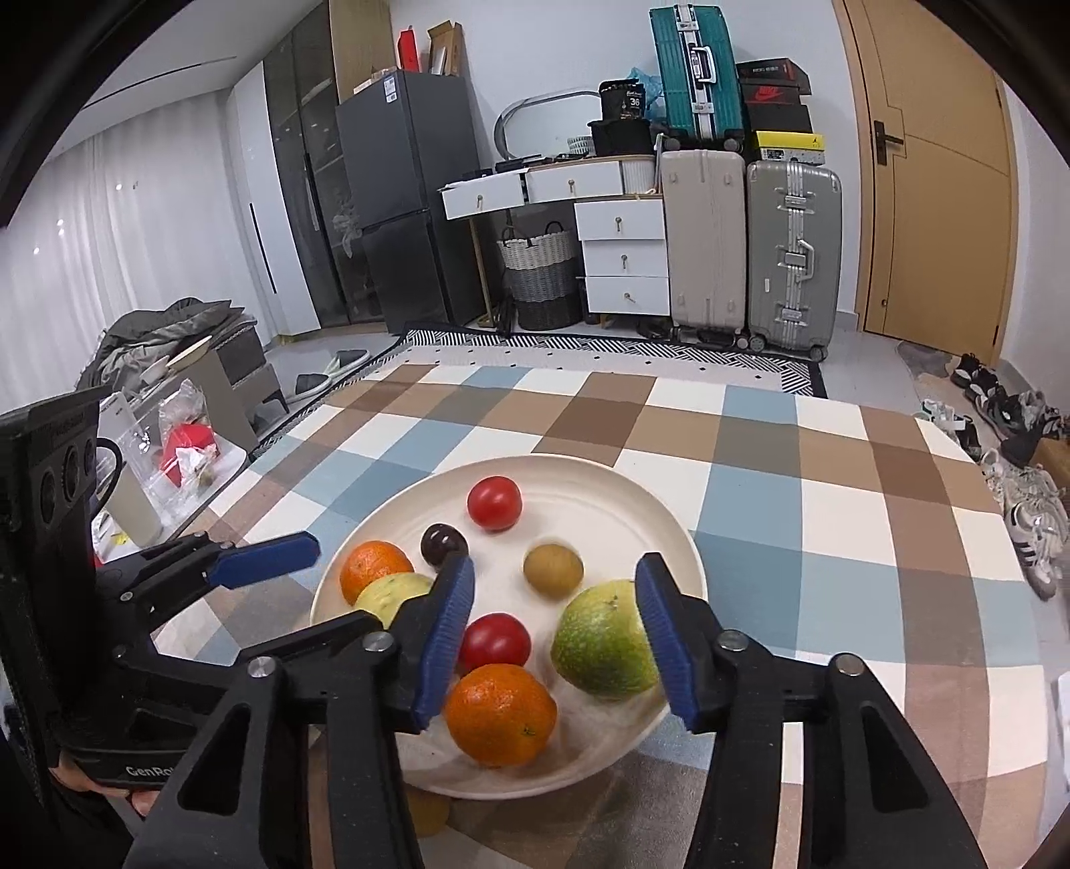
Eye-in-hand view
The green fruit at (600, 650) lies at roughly 14.7 cm from the camera.
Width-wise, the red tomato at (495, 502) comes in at 3.5 cm.
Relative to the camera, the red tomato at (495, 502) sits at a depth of 25.2 cm.
